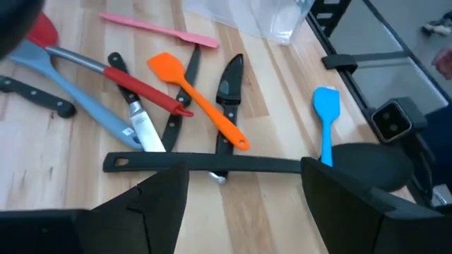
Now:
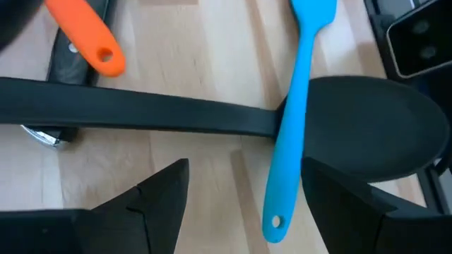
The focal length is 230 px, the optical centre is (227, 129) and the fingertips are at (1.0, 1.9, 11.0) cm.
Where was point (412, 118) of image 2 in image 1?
[393, 163]
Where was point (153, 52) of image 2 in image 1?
[253, 138]
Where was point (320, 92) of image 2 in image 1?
[338, 153]
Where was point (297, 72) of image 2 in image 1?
[324, 143]
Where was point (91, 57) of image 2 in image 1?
[236, 143]
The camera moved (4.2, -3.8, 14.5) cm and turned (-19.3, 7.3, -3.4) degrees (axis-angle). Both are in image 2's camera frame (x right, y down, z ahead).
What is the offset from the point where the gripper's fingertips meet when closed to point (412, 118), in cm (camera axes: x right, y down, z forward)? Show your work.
In image 1: (393, 163)
Lens distortion: small
With the camera's turn undone = (393, 163) rotated by (19.3, -7.3, 3.4) degrees = (352, 93)
Disparity in x = 352 - 412 = -60 px
Pixels from centre = 352 - 227 = 125 px
Depth = (focal length * move right - pixels from centre * move ahead) / disparity = (230 * 4.2 - 125 * 14.5) / (-60) = (966 - 1812.5) / (-60) = -846.5 / (-60) = 14.1 cm
Right of the camera ~ 11.5 cm
Down from the camera ~ -0.7 cm
Offset = (right, down, depth) - fingertips = (11.5, -0.7, 14.1) - (1.0, 1.9, 11.0) = (10.5, -2.6, 3.1) cm
Between the fingers? no
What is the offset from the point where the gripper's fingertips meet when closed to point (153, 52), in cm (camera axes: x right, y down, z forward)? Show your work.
In image 1: (253, 138)
Lens distortion: small
With the camera's turn undone = (253, 138) rotated by (19.3, -7.3, 3.4) degrees = (226, 59)
Disparity in x = 226 - 153 = 73 px
Pixels from centre = 226 - 227 = -1 px
Depth = (focal length * move right - pixels from centre * move ahead) / disparity = (230 * 4.2 - (-1) * 14.5) / 73 = (966 - (-14.5)) / 73 = 980.5 / 73 = 13.4 cm
Right of the camera = (x - centre x) * depth / focal length = (153 - 227) * 13.4 / 230 = -4.3 cm
Down from the camera = (y - centre y) * depth / focal length = (52 - 129) * 13.4 / 230 = -4.5 cm
Offset = (right, down, depth) - fingertips = (-4.3, -4.5, 13.4) - (1.0, 1.9, 11.0) = (-5.3, -6.4, 2.4) cm
Between the fingers? no
